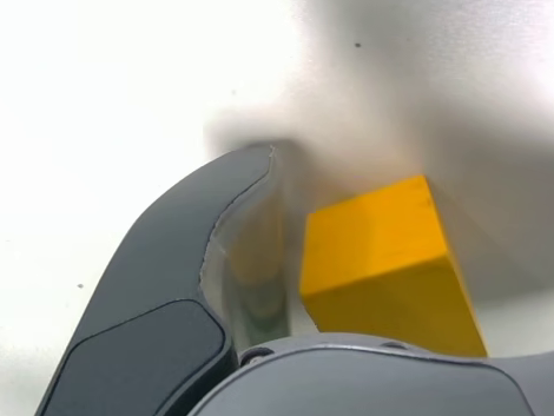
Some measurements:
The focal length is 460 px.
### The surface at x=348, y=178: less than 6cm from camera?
No.

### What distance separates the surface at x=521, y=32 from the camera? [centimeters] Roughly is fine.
Roughly 12cm.

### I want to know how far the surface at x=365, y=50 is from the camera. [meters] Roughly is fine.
Roughly 0.12m.

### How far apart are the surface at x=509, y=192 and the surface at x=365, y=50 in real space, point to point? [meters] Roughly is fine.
Roughly 0.06m.

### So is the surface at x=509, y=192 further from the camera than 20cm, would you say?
No.

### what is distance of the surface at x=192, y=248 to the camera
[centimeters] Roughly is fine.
Roughly 8cm.

